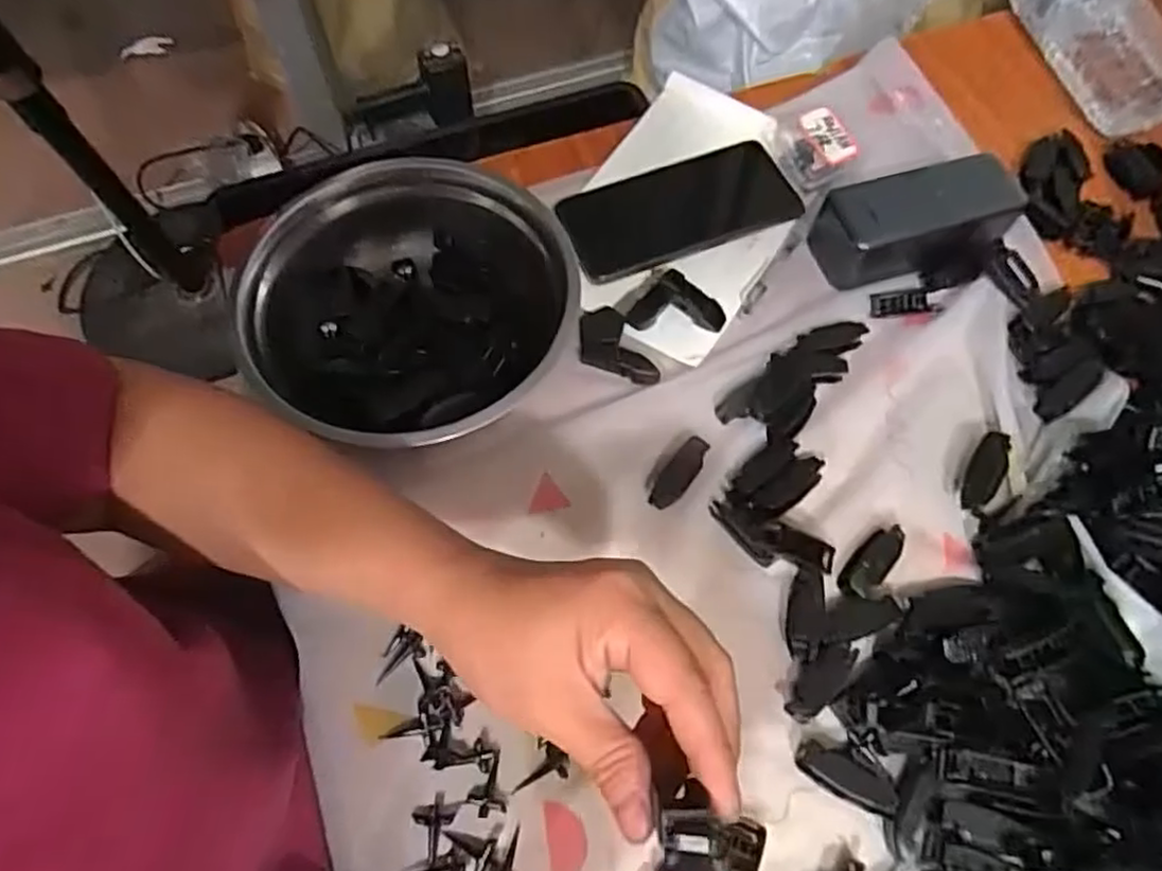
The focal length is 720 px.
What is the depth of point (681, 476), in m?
0.44
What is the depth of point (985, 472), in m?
0.43
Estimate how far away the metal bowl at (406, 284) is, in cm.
46.3
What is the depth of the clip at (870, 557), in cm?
41.9
